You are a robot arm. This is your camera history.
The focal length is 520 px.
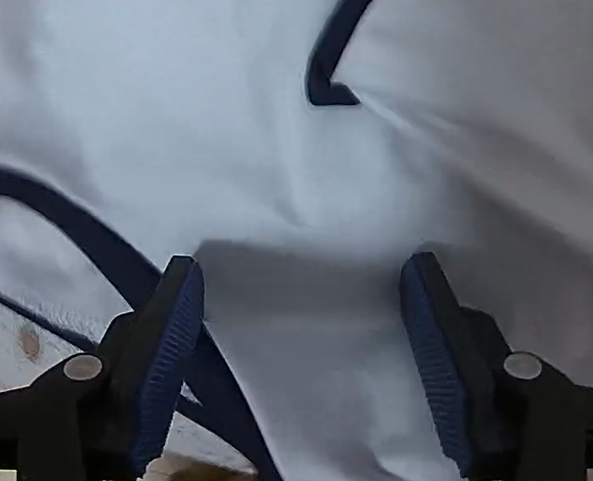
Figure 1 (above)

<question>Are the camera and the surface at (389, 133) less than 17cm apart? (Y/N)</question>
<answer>Y</answer>
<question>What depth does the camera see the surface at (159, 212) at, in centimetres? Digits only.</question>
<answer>12.9</answer>
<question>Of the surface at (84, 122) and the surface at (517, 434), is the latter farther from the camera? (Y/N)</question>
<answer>N</answer>
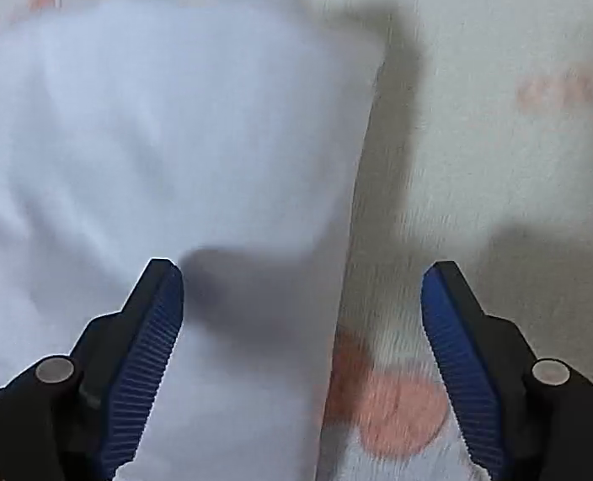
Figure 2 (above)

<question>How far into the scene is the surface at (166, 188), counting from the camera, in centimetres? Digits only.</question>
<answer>14.4</answer>
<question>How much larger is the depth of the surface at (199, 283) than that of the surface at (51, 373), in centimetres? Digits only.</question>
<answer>6.1</answer>
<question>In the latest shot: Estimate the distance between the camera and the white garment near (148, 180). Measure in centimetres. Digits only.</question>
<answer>14.6</answer>
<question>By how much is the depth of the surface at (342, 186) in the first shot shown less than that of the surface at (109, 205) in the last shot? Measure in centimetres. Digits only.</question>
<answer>3.0</answer>
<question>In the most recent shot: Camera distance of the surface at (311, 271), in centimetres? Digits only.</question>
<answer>13.5</answer>
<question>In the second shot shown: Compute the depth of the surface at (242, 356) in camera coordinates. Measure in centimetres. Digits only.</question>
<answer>13.7</answer>
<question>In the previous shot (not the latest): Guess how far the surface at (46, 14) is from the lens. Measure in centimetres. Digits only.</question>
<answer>13.2</answer>
